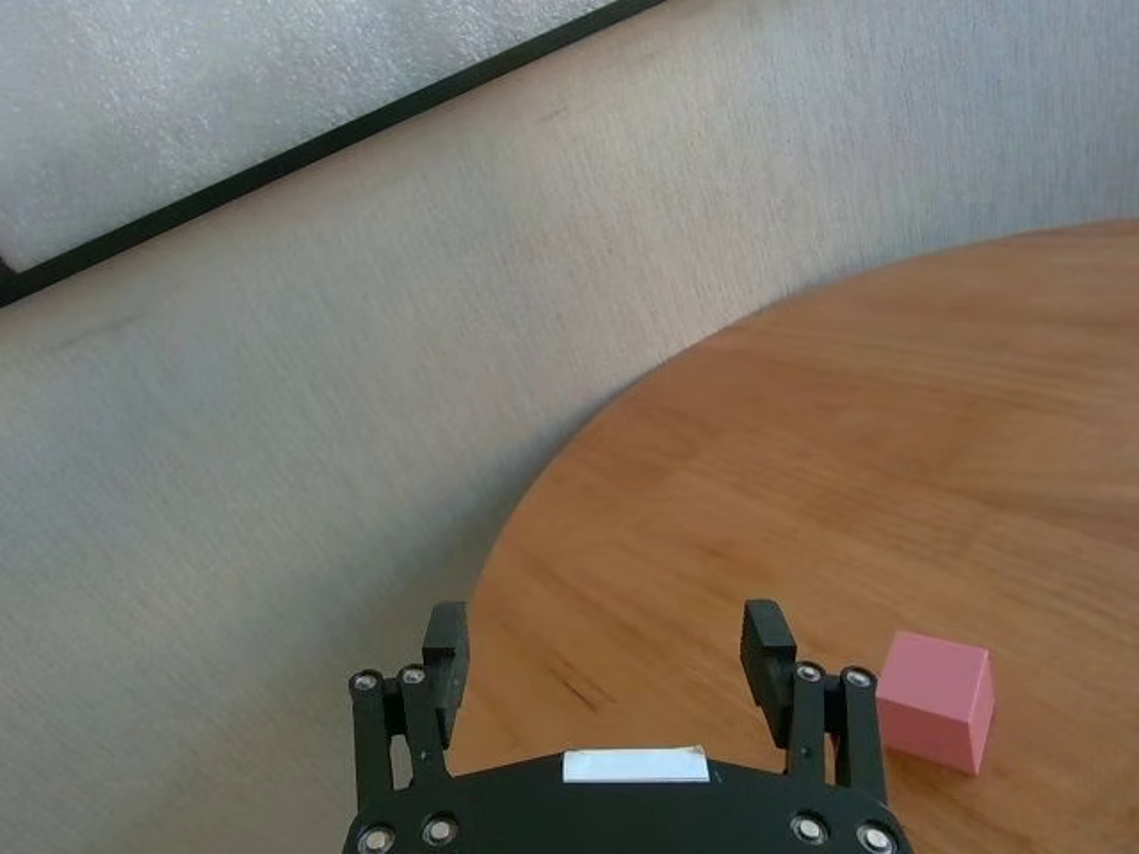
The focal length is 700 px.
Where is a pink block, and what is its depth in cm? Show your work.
Location: (935, 700)
Endpoints: (922, 759), (948, 641)
Size in the image = √((948 − 922)² + (759 − 641)²) = 121 px
True size ≈ 4.3 cm
Distance = focal length × true size ÷ size in the image = 700 × 4.3 ÷ 121 = 24.9 cm
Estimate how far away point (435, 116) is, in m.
0.440
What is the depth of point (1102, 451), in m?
0.326
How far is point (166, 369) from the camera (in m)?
0.441
